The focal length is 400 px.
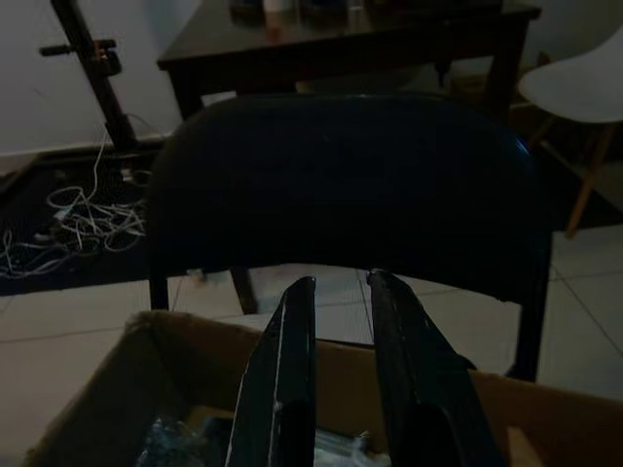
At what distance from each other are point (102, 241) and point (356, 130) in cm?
132.4

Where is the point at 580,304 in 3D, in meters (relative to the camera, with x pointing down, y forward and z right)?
(0.195, 1.024, 0.695)

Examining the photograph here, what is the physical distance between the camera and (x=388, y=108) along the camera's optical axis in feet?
1.24

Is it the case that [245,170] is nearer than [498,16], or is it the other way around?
[245,170]

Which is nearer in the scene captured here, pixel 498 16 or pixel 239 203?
pixel 239 203

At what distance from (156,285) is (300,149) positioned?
9.50 inches

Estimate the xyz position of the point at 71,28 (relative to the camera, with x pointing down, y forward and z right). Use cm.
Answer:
(-69.4, 139.7, -82.8)

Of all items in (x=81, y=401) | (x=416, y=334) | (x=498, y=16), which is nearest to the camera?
(x=416, y=334)

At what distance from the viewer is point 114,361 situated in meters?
0.38

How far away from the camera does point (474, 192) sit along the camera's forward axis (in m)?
0.37

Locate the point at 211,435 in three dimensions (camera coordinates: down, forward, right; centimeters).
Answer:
(21.4, 41.2, -10.1)

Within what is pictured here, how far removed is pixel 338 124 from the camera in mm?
392

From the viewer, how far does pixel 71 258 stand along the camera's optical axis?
1.38 m

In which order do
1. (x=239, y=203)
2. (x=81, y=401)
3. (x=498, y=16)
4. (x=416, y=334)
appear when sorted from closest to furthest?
1. (x=416, y=334)
2. (x=81, y=401)
3. (x=239, y=203)
4. (x=498, y=16)

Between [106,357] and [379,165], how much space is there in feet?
1.04

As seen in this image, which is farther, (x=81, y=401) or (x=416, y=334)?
(x=81, y=401)

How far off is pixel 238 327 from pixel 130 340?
0.357 feet

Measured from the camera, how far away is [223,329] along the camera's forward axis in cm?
38.4

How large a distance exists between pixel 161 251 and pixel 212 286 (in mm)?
794

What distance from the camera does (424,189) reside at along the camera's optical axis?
1.253 ft

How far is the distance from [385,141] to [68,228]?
1.49 meters

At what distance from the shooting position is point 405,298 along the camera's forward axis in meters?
0.09

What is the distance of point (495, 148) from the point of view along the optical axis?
0.35 metres
